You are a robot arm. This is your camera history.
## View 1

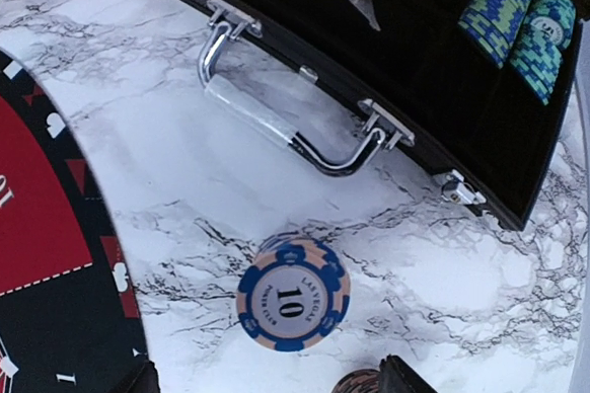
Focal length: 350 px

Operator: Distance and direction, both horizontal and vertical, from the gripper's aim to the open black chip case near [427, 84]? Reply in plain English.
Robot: 0.088 m to the right and 0.071 m up in the gripper frame.
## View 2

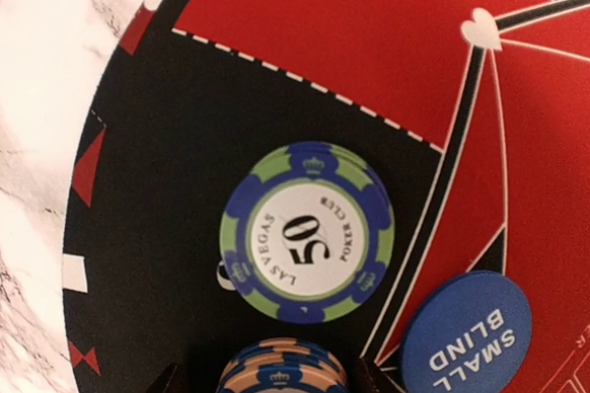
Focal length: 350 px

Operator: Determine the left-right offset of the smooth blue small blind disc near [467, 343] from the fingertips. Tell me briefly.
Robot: It's 0.060 m to the right.
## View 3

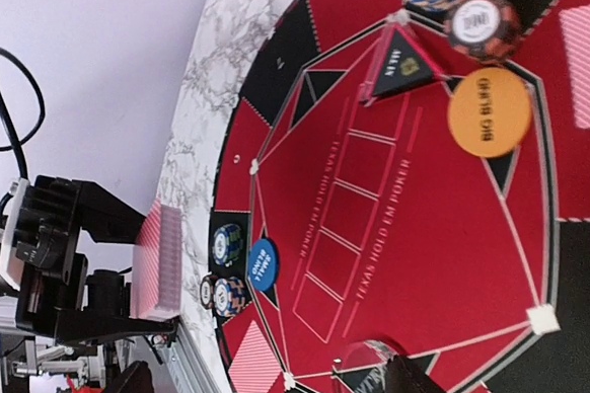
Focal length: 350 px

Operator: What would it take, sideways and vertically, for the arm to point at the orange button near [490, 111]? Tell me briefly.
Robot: You'd go 0.113 m to the right and 0.064 m up.
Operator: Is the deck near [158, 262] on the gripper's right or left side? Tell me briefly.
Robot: That's left.
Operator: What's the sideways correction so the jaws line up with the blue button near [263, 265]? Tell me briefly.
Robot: Just about 0.003 m to the left.
